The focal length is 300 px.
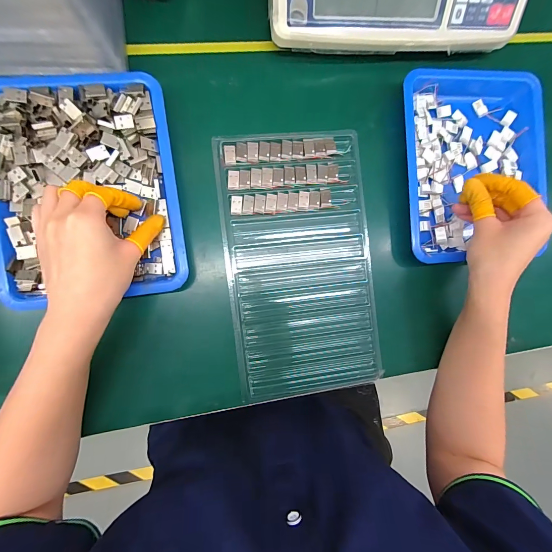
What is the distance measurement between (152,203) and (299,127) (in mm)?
182

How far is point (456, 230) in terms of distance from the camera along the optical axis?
1.146 feet

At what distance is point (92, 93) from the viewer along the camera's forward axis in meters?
0.305

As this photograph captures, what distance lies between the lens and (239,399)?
0.334 meters

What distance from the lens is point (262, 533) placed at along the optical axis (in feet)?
0.635

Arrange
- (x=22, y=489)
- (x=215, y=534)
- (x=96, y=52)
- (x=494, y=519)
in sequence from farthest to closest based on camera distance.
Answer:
(x=96, y=52) > (x=22, y=489) > (x=494, y=519) > (x=215, y=534)

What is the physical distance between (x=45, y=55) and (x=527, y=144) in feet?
1.689

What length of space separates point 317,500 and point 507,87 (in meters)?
0.487

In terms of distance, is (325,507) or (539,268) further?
(539,268)

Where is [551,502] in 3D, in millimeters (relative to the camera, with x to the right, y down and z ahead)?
(1470, 1209, 1483)

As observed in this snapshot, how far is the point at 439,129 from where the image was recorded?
35.3 cm

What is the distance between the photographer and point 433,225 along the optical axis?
1.152 ft

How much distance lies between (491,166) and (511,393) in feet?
4.154

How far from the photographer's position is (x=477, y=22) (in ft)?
1.074

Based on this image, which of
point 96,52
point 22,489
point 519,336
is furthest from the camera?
point 519,336

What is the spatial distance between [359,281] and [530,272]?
26.4cm

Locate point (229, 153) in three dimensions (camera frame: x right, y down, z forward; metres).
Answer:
(-0.049, -0.131, 0.333)

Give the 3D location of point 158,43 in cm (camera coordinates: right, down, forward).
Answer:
(-12.1, -24.1, 33.0)

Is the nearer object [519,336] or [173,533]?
[173,533]

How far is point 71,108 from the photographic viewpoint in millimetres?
300

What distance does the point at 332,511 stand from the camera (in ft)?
0.684

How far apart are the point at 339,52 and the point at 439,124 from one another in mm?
142
